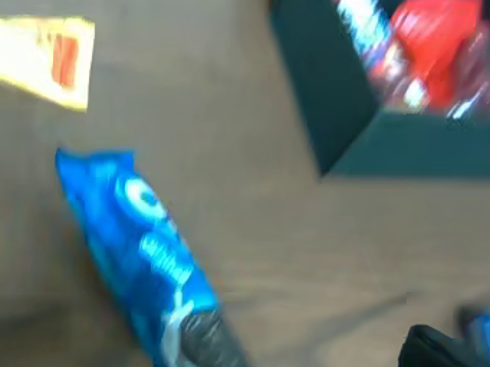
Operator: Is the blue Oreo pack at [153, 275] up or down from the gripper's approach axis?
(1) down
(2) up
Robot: (1) down
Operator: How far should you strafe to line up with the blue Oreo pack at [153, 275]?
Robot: 1.3cm left
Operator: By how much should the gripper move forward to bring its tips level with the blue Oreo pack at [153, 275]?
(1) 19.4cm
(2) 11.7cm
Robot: (2) 11.7cm
